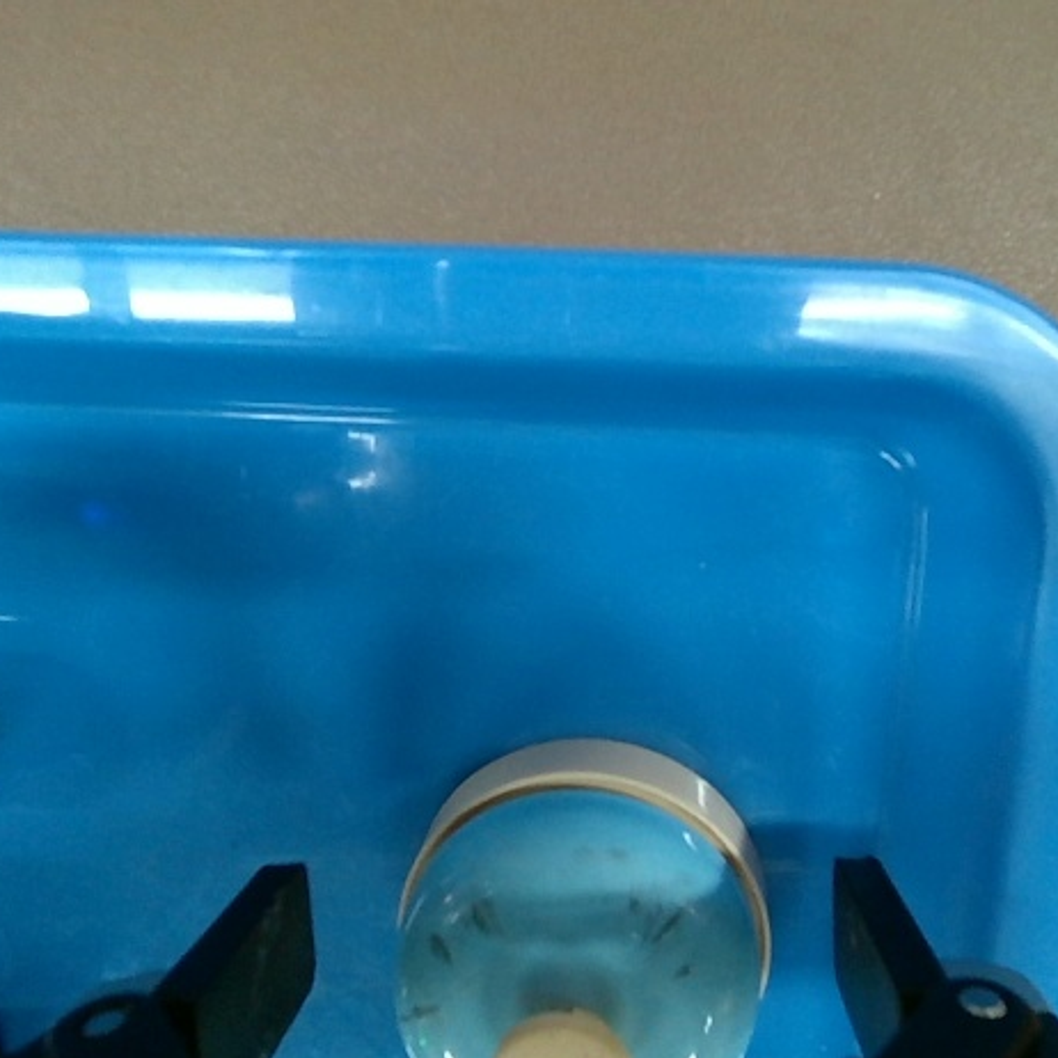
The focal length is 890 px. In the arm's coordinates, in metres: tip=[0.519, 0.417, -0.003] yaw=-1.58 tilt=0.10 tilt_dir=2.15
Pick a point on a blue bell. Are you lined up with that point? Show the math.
Blue bell: at (582, 914)
Spot straight below the gripper: (572, 875)
Error right in the picture ≈ 0.007 m
Error up in the picture ≈ 0.014 m (measured parallel to the ground, though from here the point appears below the landing spot)
Picture right, in the arm's axes = (cos(yaw), sin(yaw)) = (cos(-1.58), sin(-1.58)) = (-0.009, -1.000)
Picture up, in the arm's axes = (-sin(yaw), cos(yaw)) = (1.000, -0.009)
Move = error right × picture right + error up × picture up = 0.007 × (-0.009, -1.000) + 0.014 × (1.000, -0.009) = (0.014, -0.007) m
Goal = tip + move = (0.519, 0.417) + (0.014, -0.007) = (0.533, 0.410) m
Length of the move = √(0.014² + (-0.007)²) = 0.016 m
Lined up (within 0.02 m)? 0.016 < 0.02, so yes
